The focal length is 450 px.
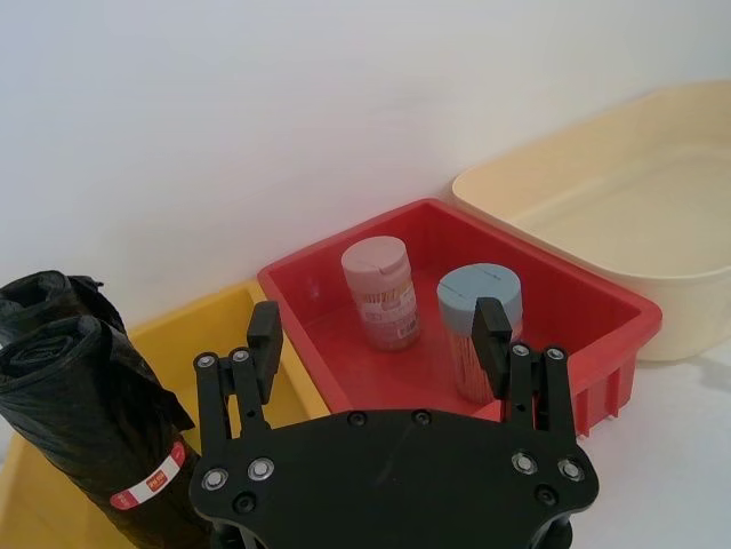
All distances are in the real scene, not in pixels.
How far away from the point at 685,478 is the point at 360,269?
0.24 metres

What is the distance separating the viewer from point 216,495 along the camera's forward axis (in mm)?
98

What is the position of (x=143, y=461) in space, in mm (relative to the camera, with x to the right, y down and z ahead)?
(-97, 81, 195)

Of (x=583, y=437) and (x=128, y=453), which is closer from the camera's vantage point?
(x=128, y=453)

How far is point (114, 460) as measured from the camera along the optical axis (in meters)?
0.19

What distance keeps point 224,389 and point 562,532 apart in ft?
0.33

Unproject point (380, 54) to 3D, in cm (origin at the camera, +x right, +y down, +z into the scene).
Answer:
(1.4, -19.0, 38.3)

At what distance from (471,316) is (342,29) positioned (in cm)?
25.5

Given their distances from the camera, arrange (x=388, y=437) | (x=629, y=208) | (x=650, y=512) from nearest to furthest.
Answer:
1. (x=388, y=437)
2. (x=650, y=512)
3. (x=629, y=208)

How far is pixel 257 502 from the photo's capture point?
9.7cm

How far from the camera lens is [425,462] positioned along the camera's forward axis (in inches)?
4.11

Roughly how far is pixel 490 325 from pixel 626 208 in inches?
17.57

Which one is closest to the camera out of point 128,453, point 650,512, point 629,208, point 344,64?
point 128,453

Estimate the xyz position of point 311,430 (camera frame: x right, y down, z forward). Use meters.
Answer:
(-0.013, 0.039, 0.112)

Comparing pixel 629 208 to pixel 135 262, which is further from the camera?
pixel 629 208

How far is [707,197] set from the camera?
49.8 centimetres

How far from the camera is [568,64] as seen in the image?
0.48m

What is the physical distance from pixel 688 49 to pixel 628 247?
0.31 m

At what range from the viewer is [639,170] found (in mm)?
555

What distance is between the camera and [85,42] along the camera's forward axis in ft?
0.94

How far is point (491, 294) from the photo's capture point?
0.27m

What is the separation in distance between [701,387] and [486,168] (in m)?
0.28

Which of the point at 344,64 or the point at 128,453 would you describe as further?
the point at 344,64
